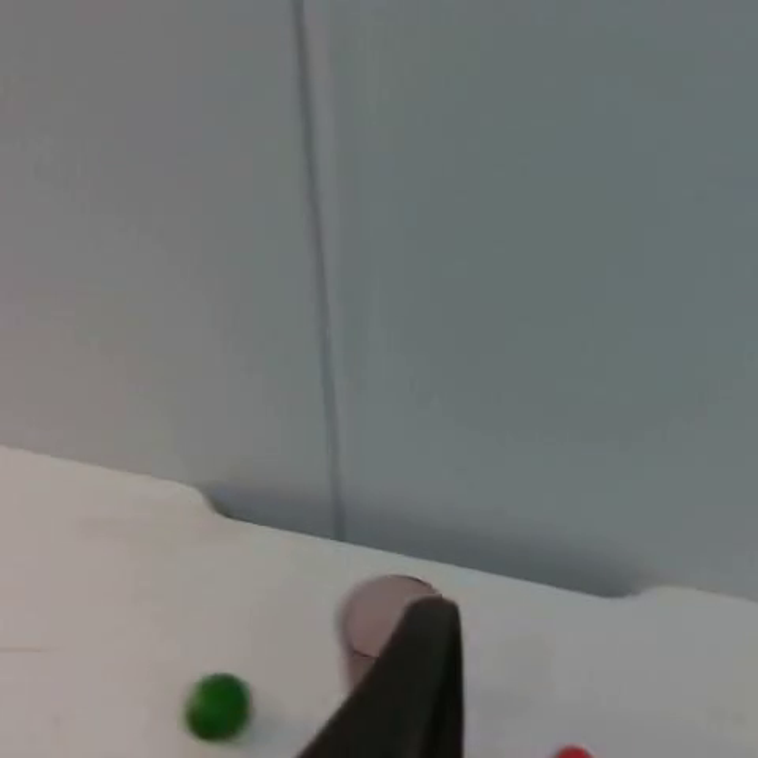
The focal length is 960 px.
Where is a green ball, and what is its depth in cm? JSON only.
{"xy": [218, 705], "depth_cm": 64.4}
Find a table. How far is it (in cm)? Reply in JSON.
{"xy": [95, 555], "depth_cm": 79.8}
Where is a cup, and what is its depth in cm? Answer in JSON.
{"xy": [378, 621], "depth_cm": 66.0}
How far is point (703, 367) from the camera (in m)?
0.654
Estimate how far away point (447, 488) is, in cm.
79.2
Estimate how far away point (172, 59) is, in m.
0.615
